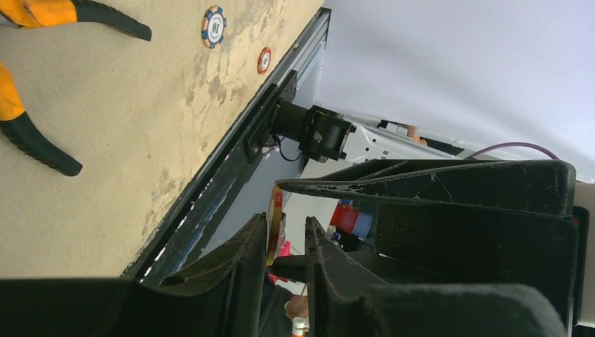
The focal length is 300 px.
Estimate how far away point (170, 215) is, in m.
0.364
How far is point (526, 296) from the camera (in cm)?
3.3
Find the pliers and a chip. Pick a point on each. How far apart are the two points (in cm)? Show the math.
Pliers: at (29, 14), depth ≈ 14.0 cm
Chip: at (265, 54), depth ≈ 44.5 cm
Gap in the image plane ≈ 12.3 cm
Depth gap = 44.5 − 14.0 = 30.5 cm
Straight-line distance = √(gap in the image plane² + depth gap²) = √(12.3² + 30.5²) = 32.9 cm
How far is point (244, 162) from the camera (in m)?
0.519
